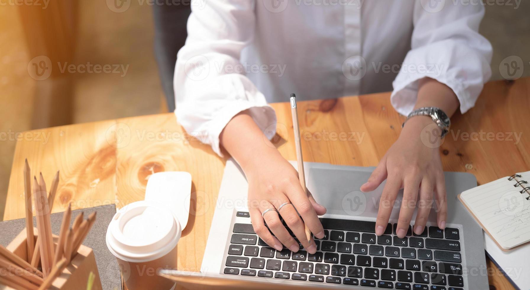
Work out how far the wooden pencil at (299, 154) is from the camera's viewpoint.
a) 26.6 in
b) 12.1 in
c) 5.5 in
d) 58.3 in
a) 26.6 in
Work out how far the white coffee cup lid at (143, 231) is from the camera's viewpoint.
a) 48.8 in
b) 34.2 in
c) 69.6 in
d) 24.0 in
d) 24.0 in
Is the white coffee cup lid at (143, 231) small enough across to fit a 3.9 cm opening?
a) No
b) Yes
a) No
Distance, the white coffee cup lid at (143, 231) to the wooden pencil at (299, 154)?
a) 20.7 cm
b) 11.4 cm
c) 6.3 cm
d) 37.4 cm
a) 20.7 cm
